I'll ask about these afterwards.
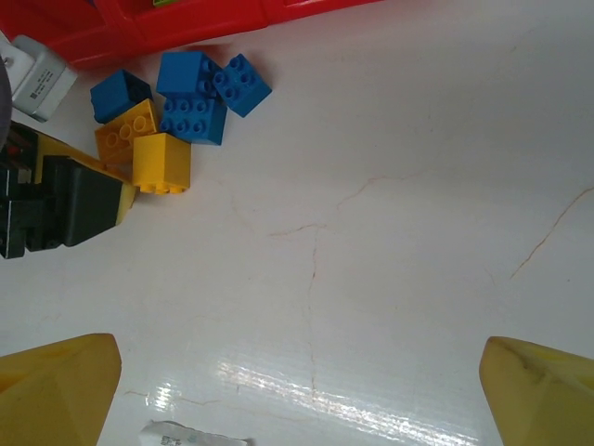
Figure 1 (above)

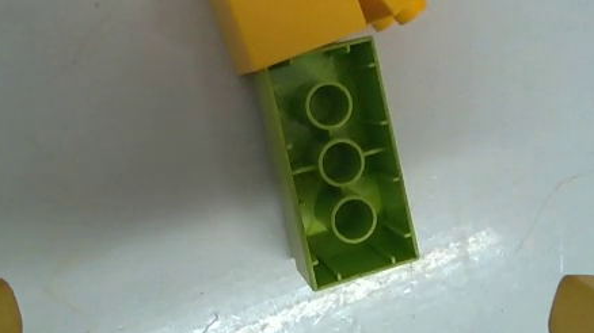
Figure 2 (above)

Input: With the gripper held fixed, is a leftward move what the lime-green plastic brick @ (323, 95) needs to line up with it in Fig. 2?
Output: yes
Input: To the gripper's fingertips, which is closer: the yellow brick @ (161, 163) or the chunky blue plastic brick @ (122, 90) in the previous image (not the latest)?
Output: the yellow brick
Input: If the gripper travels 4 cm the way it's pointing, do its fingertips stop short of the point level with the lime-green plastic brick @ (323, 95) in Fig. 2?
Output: yes
